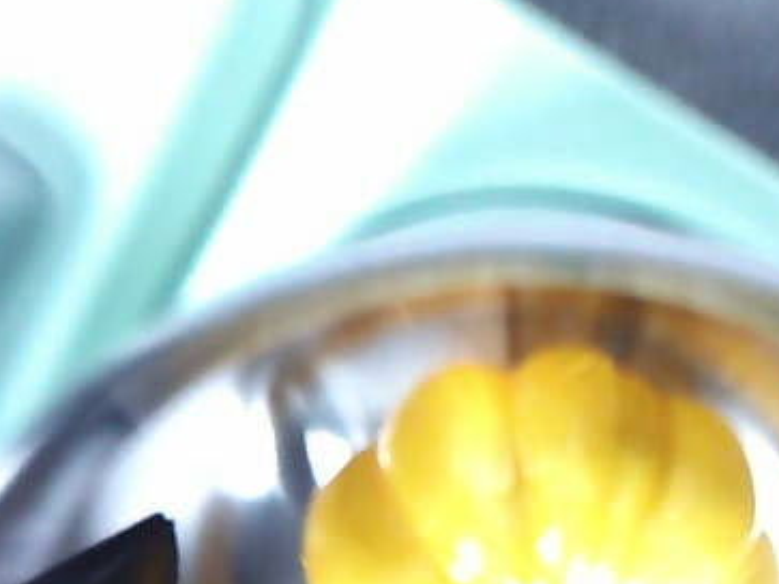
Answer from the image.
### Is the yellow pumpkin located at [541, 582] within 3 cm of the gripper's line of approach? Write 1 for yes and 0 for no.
1

